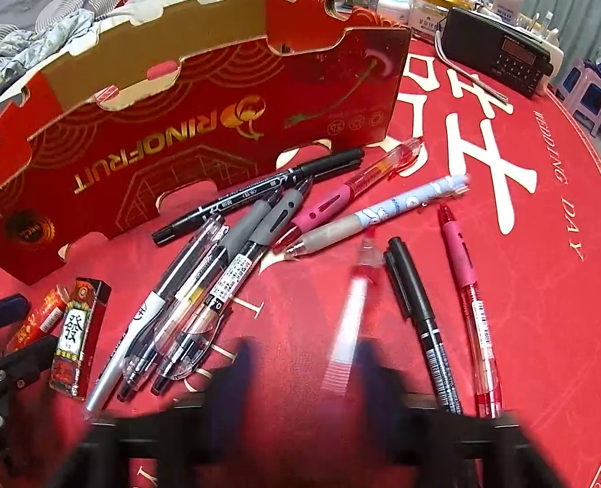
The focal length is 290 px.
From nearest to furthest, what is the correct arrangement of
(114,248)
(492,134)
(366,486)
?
(366,486), (114,248), (492,134)

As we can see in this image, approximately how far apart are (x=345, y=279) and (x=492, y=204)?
0.126m

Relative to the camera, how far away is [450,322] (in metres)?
0.128

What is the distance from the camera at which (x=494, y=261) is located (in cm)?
14.6

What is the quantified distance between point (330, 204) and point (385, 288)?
0.052m

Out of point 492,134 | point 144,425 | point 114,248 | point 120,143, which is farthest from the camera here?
point 492,134

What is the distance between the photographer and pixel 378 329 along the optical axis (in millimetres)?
128

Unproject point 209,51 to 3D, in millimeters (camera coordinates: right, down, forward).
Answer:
(-38, -82, 99)

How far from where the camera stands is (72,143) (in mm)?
97

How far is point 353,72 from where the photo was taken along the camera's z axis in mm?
138

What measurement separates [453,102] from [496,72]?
165mm

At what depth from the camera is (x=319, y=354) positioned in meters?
0.122

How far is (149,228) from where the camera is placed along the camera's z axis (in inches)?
6.27

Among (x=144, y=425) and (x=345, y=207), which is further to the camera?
(x=345, y=207)

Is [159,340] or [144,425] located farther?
[159,340]

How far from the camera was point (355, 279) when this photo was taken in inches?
5.43

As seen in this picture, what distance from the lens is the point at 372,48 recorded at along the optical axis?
0.127 meters

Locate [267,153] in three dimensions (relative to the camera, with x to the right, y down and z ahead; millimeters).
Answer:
(-19, -54, 165)

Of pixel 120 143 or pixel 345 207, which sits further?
pixel 345 207

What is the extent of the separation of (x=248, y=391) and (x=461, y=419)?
8.7 centimetres

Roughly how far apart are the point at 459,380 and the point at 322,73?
0.550 feet

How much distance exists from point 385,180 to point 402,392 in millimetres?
133

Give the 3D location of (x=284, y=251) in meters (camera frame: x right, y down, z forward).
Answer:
(-0.008, 0.003, 0.143)
